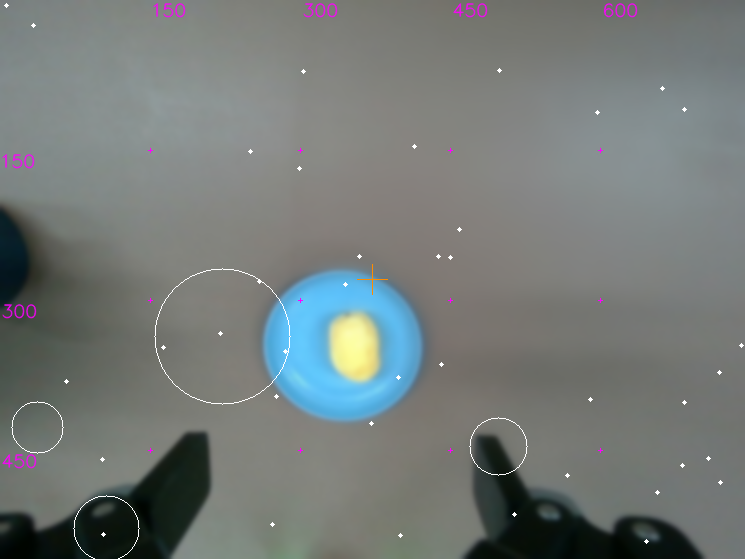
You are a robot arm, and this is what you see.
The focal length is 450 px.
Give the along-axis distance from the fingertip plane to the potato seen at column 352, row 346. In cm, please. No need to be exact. 37 centimeters
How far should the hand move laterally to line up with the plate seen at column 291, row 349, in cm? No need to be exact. Left 9 centimeters
